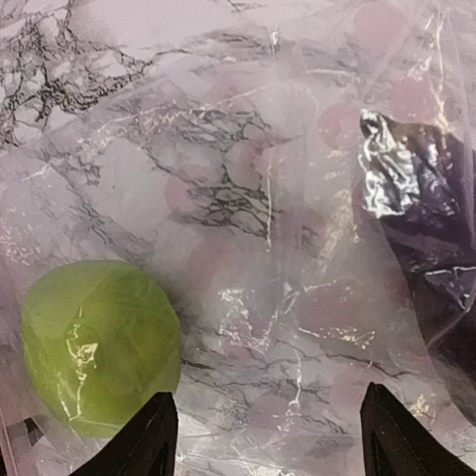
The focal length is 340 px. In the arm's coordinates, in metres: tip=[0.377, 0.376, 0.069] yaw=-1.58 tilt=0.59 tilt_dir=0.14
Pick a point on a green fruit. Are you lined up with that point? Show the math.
Green fruit: pixel (103, 334)
Spot straight below the gripper: (279, 361)
Offset right in the picture ≈ -0.054 m
Offset up in the picture ≈ 0.021 m
Picture right, in the arm's axes = (cos(yaw), sin(yaw)) = (cos(-1.58), sin(-1.58)) = (-0.009, -1.000)
Picture up, in the arm's axes = (-sin(yaw), cos(yaw)) = (1.000, -0.009)
Move = offset right × picture right + offset up × picture up = -0.054 × (-0.009, -1.000) + 0.021 × (1.000, -0.009) = (0.021, 0.054) m
Target = tip + move = (0.377, 0.376) + (0.021, 0.054) = (0.398, 0.430) m
Length of the move = √(0.021² + 0.054²) = 0.058 m
Lined up (within 0.02 m)? 0.058 ≥ 0.02, so no
